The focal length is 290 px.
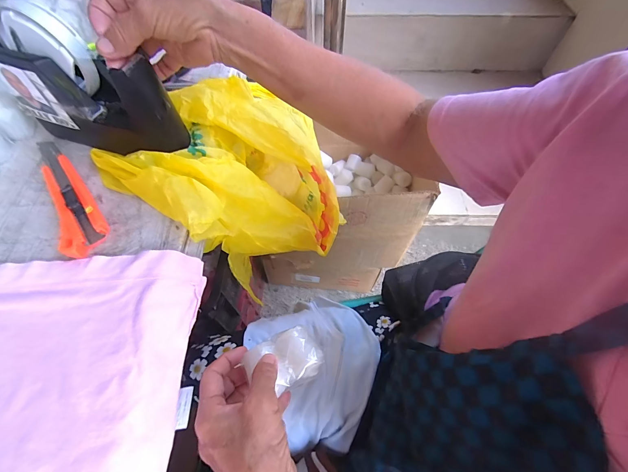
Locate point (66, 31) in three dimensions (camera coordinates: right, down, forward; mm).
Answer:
(-224, -186, 265)

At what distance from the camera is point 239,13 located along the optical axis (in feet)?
0.80

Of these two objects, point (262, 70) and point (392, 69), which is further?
point (392, 69)

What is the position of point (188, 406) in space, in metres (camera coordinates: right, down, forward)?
(-0.109, 0.148, 0.254)

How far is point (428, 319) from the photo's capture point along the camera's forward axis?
1.032ft

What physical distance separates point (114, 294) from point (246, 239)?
15.7 centimetres

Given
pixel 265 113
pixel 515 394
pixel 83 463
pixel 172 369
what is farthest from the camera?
pixel 265 113

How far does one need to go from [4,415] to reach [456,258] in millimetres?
515

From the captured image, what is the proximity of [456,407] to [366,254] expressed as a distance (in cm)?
55.4

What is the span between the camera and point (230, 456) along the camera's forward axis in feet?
0.67

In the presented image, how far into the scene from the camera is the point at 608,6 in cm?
99.0

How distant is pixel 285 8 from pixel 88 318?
2.274 ft

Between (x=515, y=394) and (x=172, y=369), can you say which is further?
(x=172, y=369)

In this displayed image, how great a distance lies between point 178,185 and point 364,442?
0.35 metres

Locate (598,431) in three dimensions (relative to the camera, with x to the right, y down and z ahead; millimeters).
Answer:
(137, 94, 140)

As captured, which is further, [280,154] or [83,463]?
[280,154]

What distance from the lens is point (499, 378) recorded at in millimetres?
180

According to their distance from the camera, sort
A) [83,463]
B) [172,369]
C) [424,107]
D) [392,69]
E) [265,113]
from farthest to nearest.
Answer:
[392,69] → [265,113] → [424,107] → [172,369] → [83,463]

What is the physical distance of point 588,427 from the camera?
0.473 ft

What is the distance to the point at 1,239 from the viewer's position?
29.0 cm

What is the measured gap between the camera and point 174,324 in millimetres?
260

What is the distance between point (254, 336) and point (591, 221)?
13.97 inches

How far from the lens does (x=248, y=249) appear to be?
1.311ft
